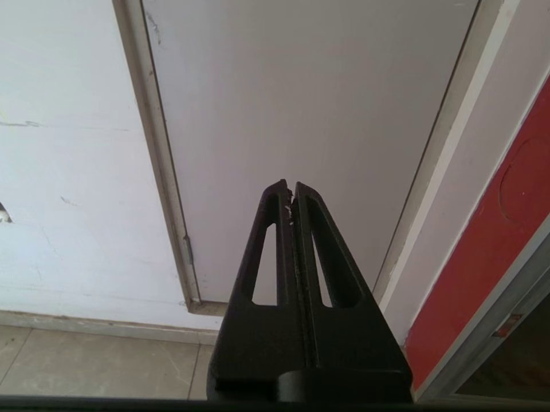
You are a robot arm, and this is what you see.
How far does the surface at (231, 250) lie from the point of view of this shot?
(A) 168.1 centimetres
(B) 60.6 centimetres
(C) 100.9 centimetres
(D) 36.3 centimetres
C
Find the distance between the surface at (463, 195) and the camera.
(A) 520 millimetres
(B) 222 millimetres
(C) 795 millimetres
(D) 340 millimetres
C
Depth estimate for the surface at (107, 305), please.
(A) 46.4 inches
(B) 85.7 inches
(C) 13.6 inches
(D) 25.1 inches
A
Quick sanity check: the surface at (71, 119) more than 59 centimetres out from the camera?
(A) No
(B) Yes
B
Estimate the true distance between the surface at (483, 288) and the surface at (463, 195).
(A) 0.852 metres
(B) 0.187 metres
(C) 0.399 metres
B
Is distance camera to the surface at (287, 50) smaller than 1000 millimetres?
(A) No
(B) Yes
B
